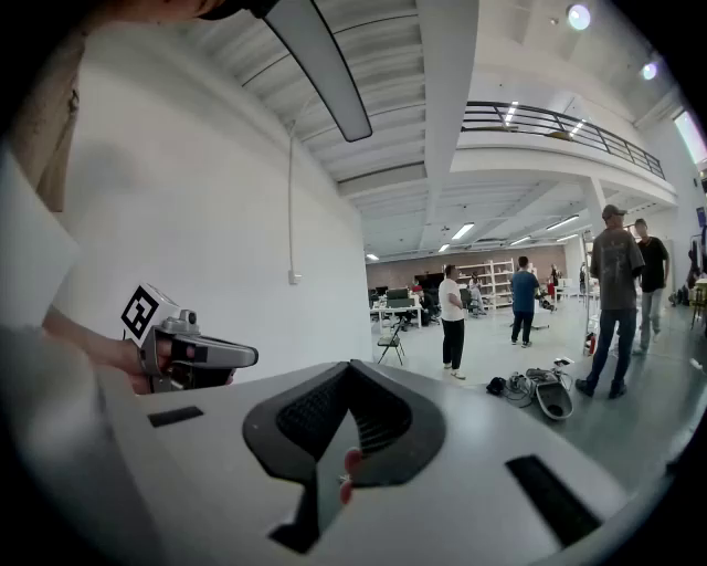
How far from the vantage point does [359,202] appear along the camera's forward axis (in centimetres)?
267.3

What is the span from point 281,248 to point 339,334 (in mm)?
1082

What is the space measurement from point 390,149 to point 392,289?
431.0 cm

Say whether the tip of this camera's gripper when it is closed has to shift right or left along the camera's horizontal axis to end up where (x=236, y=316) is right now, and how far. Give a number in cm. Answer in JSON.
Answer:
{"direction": "left", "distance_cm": 53.1}

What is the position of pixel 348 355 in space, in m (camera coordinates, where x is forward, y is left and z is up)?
(1.854, 0.071, -0.881)

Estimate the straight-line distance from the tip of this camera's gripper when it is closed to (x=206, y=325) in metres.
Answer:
0.720

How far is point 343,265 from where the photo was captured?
1.971 metres

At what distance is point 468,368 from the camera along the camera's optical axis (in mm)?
2271

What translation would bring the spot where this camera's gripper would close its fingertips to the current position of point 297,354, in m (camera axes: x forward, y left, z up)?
(0.927, 0.374, -0.444)

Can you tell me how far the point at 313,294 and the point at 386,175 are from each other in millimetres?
1673

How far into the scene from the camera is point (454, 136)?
3.294ft

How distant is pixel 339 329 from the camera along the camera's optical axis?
170.2 centimetres

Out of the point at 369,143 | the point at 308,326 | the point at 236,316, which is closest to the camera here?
the point at 236,316

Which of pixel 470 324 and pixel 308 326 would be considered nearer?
pixel 308 326

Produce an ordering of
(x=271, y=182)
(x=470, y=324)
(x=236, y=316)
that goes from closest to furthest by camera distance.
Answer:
(x=236, y=316) < (x=271, y=182) < (x=470, y=324)

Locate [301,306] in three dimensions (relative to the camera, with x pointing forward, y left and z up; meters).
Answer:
(1.143, 0.379, -0.188)

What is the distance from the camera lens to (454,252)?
16.977 ft

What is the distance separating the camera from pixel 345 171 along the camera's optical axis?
1837 mm

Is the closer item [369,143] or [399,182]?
[369,143]

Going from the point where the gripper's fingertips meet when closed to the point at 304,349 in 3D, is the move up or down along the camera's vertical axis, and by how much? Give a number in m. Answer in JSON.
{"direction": "down", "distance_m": 0.442}

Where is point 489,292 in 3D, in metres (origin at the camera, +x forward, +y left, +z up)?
(5.290, -5.116, -0.461)

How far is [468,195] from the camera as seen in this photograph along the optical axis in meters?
2.425

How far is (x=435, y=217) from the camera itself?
11.276 feet

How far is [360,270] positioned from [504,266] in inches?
229.15

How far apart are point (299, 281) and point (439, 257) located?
16.772ft

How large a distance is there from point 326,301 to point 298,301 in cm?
40.2
